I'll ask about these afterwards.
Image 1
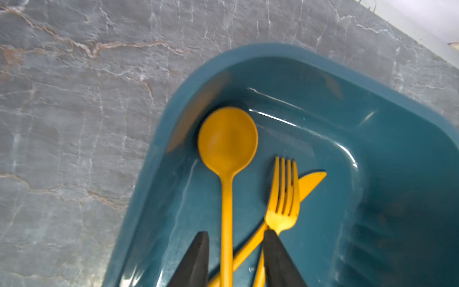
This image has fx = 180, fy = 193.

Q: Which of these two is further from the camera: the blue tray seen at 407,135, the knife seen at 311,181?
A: The knife is more distant.
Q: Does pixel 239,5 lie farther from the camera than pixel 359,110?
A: Yep
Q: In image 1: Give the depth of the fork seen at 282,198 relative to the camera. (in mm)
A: Estimated at 130 mm.
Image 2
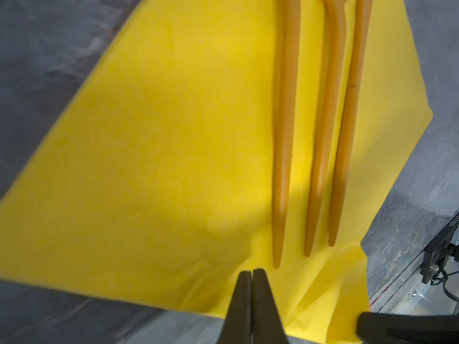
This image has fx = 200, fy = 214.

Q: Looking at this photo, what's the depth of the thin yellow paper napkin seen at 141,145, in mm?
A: Looks like 72 mm.
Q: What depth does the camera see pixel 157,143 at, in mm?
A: About 74 mm.
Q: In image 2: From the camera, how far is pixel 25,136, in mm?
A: I'd say 61 mm.
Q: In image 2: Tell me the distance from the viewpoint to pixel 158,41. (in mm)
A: Roughly 66 mm from the viewpoint.
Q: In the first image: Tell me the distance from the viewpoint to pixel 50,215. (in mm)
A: Pixel 50,215 sits about 124 mm away.
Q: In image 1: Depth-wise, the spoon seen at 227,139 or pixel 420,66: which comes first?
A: The spoon seen at 227,139, it seems.
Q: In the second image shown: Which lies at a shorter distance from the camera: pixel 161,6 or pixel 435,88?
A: Pixel 161,6, it seems.
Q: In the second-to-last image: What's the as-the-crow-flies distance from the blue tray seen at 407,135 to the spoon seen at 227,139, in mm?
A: Estimated: 103 mm.
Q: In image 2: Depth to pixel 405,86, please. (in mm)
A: I'd say 139 mm.
